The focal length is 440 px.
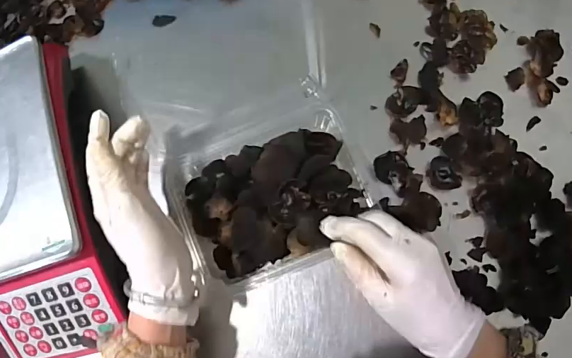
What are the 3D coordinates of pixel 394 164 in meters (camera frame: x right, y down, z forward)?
(0.107, -0.014, 0.419)

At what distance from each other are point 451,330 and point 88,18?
0.493 meters

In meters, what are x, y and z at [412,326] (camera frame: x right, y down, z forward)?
(0.095, 0.104, 0.295)

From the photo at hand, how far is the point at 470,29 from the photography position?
45.7cm

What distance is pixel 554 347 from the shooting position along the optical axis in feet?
1.275

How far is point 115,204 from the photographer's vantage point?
29.6cm

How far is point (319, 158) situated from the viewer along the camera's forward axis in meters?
0.389

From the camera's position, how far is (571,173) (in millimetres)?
430

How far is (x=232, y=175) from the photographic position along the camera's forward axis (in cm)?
37.7

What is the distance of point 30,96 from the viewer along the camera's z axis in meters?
0.335

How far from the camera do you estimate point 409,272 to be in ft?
0.946

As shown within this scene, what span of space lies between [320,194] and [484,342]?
197mm

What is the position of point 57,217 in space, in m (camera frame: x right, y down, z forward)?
(-0.180, 0.031, 0.311)

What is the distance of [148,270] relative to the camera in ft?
0.977
